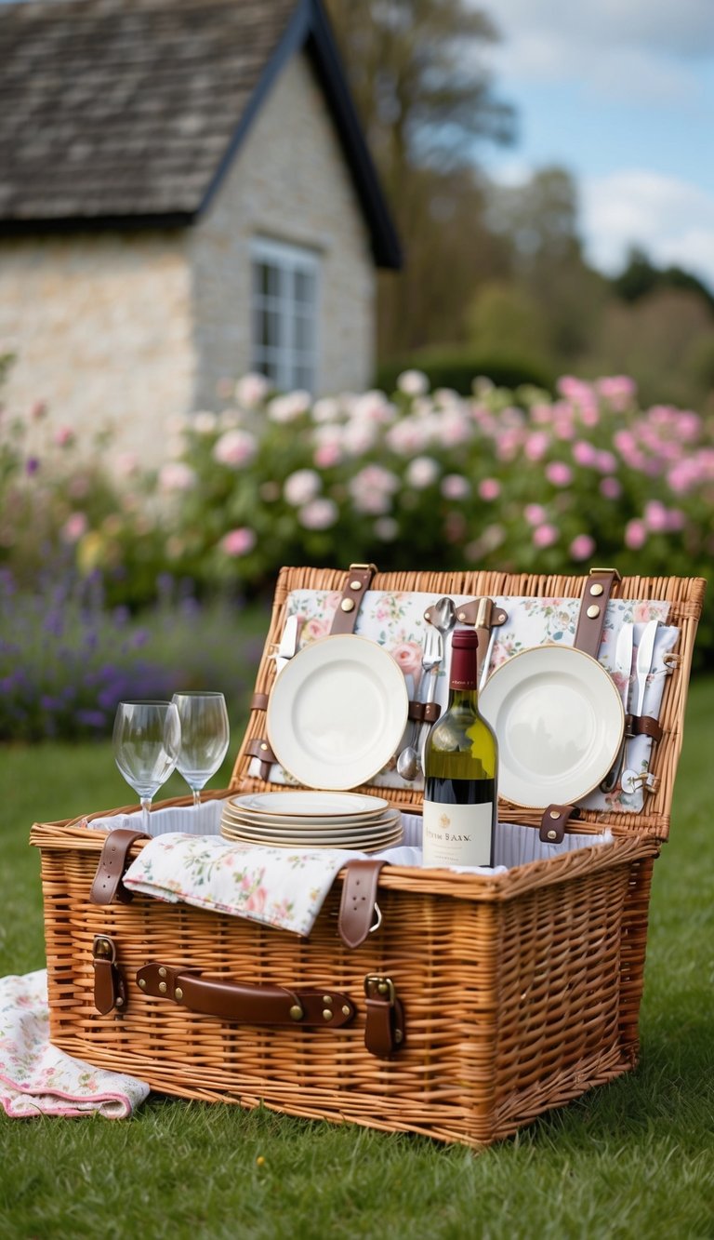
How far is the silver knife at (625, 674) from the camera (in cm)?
253.3
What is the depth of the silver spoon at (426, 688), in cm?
270.9
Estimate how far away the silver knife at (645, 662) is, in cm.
251.4
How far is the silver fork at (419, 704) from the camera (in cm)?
269.3
